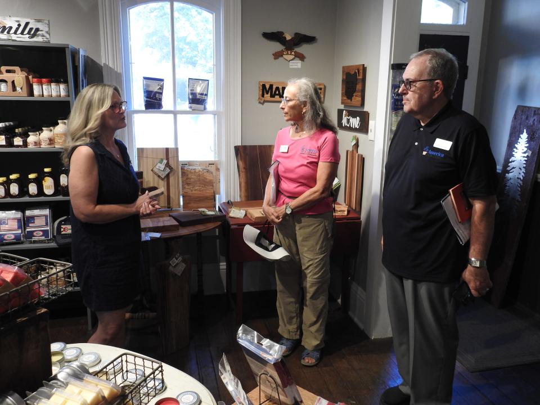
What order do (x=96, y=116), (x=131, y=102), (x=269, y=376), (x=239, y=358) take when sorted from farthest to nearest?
(x=131, y=102) > (x=239, y=358) > (x=96, y=116) > (x=269, y=376)

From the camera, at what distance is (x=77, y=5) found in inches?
121

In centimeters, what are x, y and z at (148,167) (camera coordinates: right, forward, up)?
(-90, 338, 26)

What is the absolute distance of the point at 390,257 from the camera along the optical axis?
6.92ft

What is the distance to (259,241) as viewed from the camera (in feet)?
8.98

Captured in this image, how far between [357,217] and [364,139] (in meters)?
0.53

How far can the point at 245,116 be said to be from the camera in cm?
352

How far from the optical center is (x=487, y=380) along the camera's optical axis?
258 centimetres

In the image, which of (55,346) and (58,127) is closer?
(55,346)

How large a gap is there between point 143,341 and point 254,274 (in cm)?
111

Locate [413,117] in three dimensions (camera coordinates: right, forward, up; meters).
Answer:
(0.64, 2.03, 0.38)

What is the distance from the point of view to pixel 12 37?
9.45 feet

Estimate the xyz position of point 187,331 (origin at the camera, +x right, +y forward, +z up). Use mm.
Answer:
(-531, 2930, -826)

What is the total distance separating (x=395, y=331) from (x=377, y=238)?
788 millimetres

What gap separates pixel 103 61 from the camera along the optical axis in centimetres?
317

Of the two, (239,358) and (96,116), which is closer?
(96,116)

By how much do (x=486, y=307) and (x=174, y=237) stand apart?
240 centimetres

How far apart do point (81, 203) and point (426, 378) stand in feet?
5.51

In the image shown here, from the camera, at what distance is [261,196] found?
11.6ft

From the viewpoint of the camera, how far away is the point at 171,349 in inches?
112

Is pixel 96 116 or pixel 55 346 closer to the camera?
pixel 55 346

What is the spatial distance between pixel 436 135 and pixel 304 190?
2.99ft

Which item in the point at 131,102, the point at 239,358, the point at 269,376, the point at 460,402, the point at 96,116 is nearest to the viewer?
the point at 269,376
